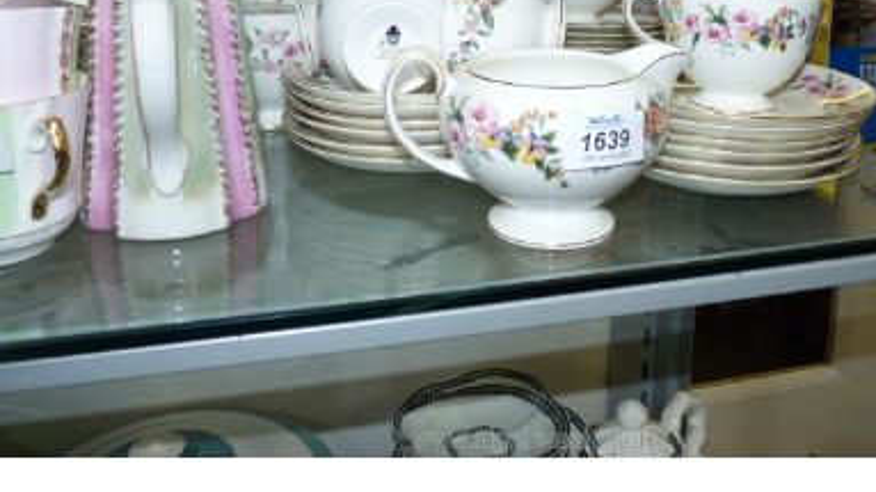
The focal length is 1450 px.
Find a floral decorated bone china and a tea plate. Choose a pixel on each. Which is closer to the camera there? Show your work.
Floral decorated bone china: pixel (547, 133), depth ≈ 76.2 cm
Tea plate: pixel (746, 181), depth ≈ 84.8 cm
Comparison: 76.2 < 84.8
Answer: floral decorated bone china
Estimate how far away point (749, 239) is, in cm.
82.9
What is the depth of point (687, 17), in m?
0.883
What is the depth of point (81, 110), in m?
0.763
